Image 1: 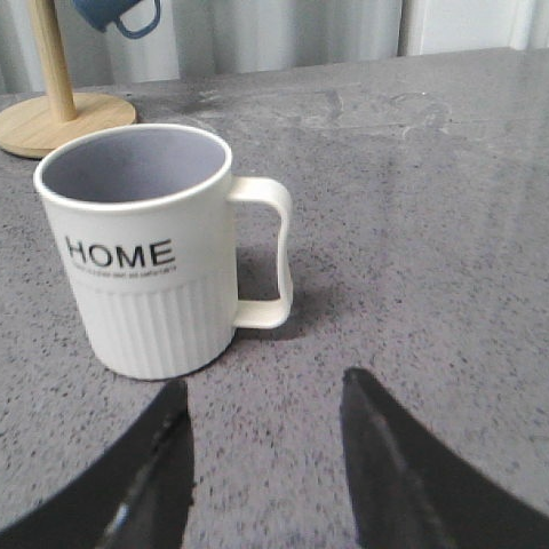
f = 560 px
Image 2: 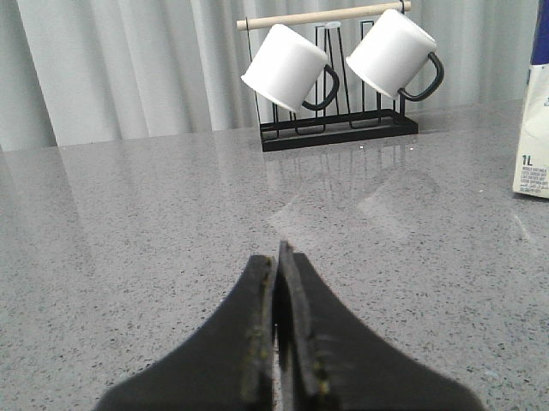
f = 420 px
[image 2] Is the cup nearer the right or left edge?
right
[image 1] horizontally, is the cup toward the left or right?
left
